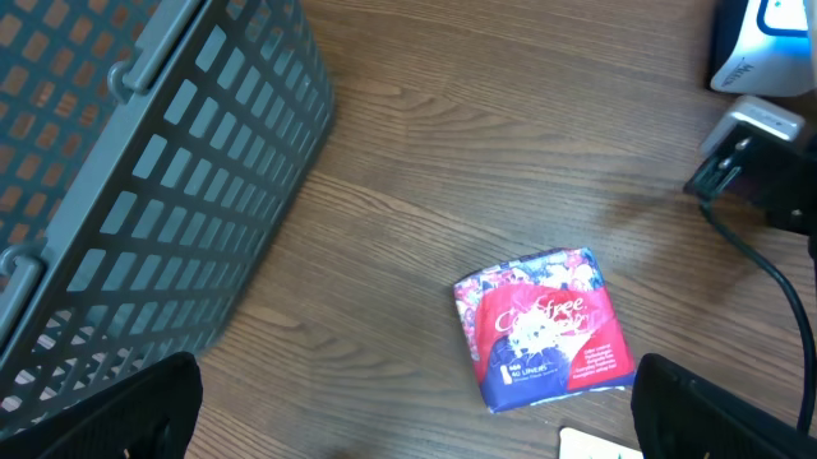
[request] width of the packet at pixel (534,306) in centimeters? A rough figure will do.
[reply] It's about 13 cm across.
[request] depth of the packet at pixel (534,306)
(in centimeters) A rough figure will do.
[reply] It's 36 cm away.
